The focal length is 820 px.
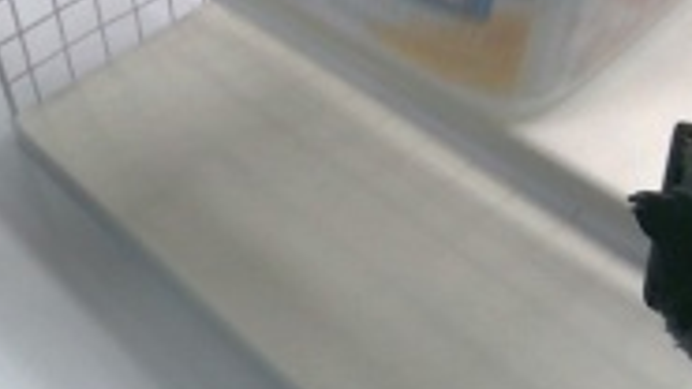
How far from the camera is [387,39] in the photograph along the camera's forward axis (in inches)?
7.10

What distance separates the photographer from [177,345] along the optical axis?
364 millimetres

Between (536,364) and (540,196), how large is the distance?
7.53 inches

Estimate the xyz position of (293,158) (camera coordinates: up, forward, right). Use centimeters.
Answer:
(1.9, 41.8, -2.8)

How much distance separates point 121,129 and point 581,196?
0.31 m

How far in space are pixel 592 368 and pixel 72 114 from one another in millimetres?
284

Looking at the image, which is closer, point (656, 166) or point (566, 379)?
point (656, 166)

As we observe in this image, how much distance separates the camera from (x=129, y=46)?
19.10 inches

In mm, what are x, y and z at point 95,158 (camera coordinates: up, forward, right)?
(18, 413, -132)

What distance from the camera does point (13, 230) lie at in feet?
1.31

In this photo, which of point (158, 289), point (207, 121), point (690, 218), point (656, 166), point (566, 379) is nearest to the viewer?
point (690, 218)

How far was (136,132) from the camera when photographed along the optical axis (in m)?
0.43

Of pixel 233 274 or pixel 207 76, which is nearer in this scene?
pixel 233 274

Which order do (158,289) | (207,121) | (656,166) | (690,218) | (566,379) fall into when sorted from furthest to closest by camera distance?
(207,121), (158,289), (566,379), (656,166), (690,218)

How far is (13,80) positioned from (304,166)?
0.17 meters

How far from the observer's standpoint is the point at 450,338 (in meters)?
0.36

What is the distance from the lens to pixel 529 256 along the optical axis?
385 mm

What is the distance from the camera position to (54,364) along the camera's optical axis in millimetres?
353

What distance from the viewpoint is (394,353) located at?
350 mm

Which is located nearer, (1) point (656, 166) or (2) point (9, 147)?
(1) point (656, 166)

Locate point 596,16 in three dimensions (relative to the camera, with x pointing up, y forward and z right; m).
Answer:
(0.035, 0.165, 0.048)

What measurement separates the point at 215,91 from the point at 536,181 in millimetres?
301

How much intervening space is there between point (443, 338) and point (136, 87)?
0.22 meters
